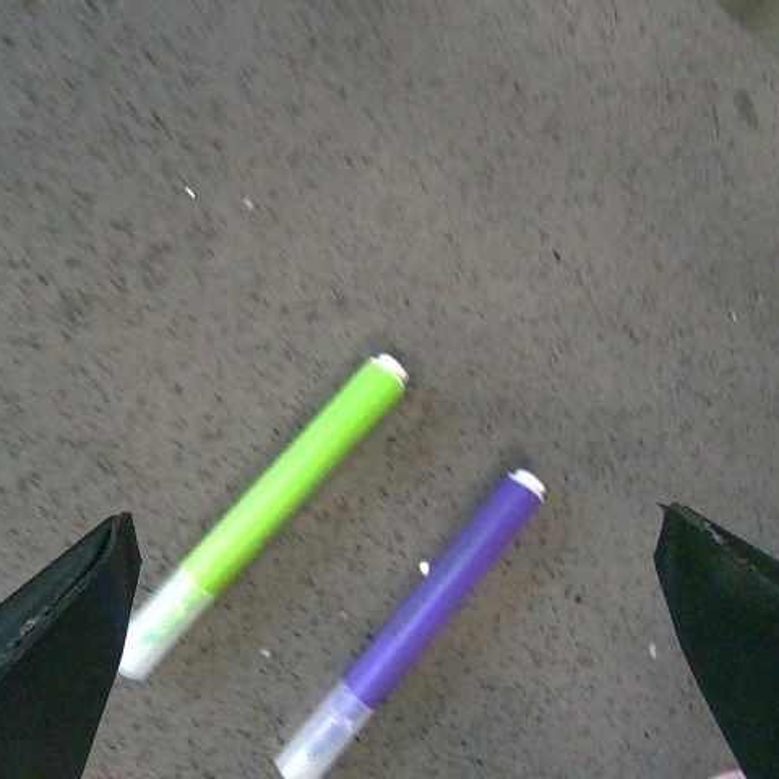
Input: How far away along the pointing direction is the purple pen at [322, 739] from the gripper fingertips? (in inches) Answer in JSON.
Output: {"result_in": 2.0}
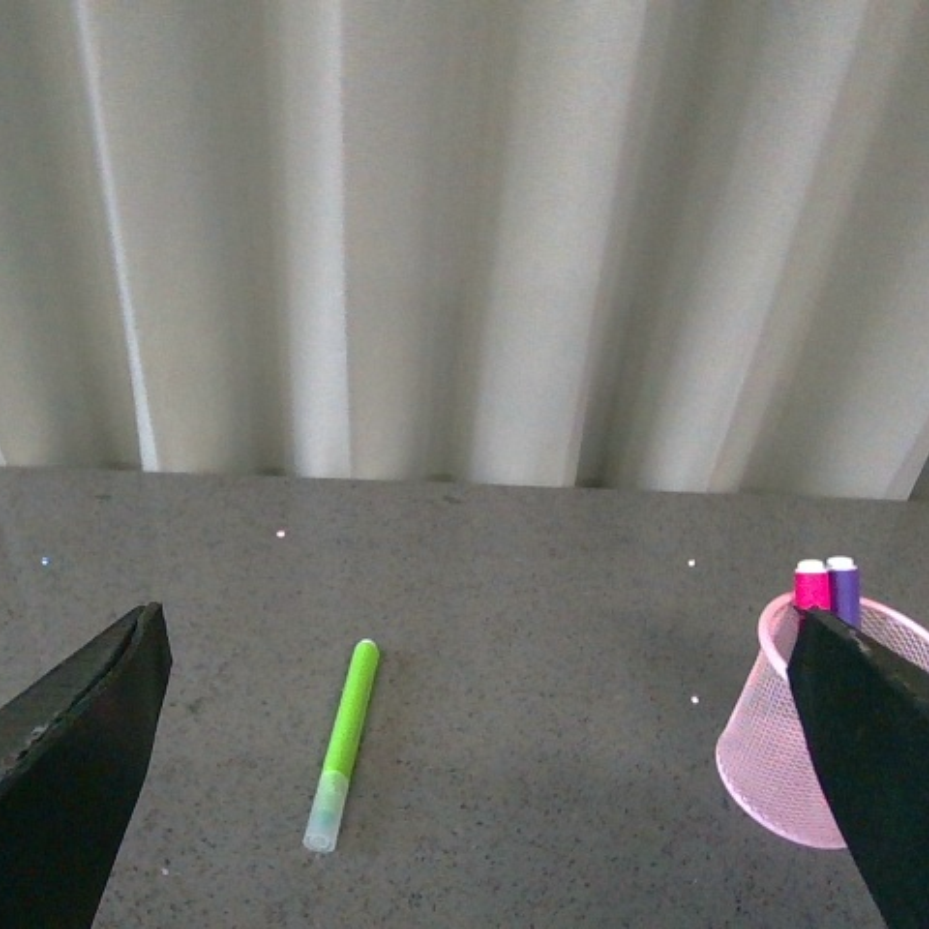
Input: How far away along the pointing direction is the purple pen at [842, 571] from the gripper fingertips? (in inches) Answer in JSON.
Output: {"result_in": 8.4}
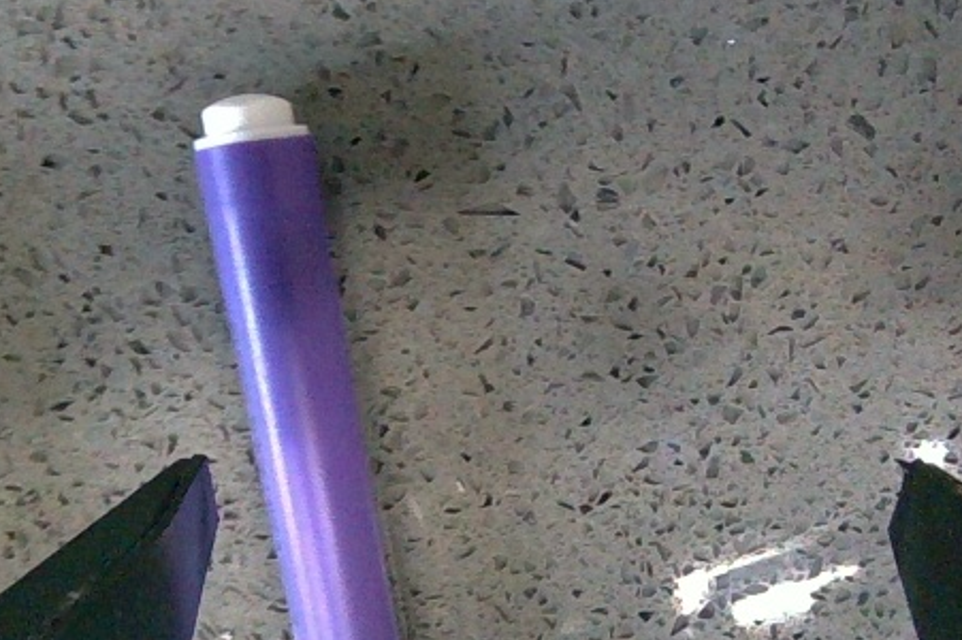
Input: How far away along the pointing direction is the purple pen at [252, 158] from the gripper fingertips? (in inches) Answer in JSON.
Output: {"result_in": 1.1}
